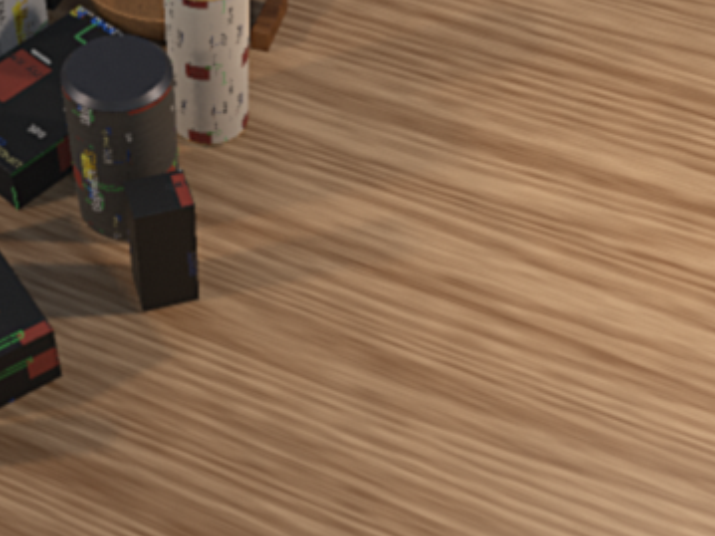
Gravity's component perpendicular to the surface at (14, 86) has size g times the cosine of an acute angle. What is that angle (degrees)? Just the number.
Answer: 0
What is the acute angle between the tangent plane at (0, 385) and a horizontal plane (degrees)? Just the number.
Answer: 90
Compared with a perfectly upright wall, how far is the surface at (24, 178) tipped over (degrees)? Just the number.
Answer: 1
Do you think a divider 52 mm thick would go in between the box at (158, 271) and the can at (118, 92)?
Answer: no
